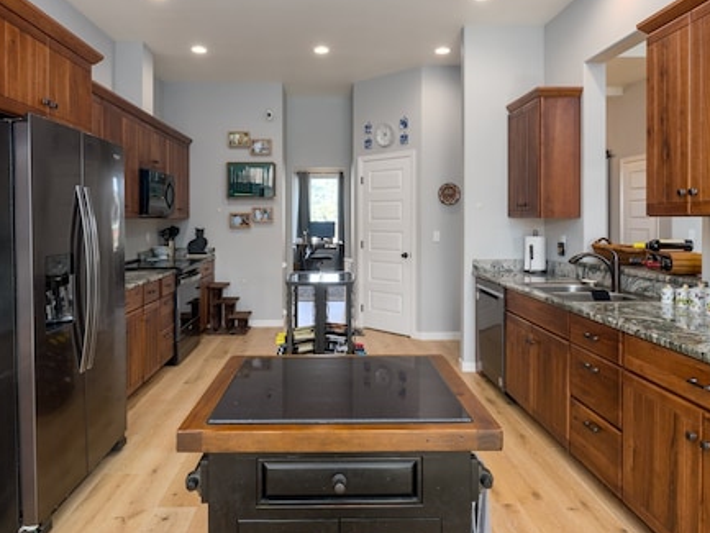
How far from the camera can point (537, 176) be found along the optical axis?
4.08 m

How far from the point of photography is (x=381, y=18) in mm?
4435

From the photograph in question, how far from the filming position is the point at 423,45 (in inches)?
202

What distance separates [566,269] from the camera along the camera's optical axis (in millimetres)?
4214

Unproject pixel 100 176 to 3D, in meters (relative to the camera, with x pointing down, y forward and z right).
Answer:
(-0.48, 2.63, -1.37)

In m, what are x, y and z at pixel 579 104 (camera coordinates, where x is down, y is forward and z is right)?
(-1.25, 3.99, 1.71)

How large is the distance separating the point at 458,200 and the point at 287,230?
7.81 feet

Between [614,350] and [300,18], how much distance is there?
3.63 meters

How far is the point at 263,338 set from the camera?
5903 millimetres

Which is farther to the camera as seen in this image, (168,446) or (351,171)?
(351,171)

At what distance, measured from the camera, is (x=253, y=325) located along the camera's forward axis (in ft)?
21.6

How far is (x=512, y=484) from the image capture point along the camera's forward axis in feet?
9.22

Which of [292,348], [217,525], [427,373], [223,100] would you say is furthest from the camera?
[223,100]

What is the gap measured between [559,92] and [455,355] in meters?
2.70

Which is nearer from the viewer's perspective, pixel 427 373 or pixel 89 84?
pixel 427 373

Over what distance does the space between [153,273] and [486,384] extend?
10.0 feet

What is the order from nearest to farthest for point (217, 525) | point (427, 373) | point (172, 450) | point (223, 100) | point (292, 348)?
1. point (217, 525)
2. point (427, 373)
3. point (292, 348)
4. point (172, 450)
5. point (223, 100)

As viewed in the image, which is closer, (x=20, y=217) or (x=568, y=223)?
(x=20, y=217)

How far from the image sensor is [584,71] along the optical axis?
397cm

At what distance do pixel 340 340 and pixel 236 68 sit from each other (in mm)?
4360

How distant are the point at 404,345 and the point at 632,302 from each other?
10.0 feet

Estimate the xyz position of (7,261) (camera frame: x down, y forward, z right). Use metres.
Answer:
(-0.02, 1.99, -1.42)

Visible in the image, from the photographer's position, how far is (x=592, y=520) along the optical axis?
2494 mm
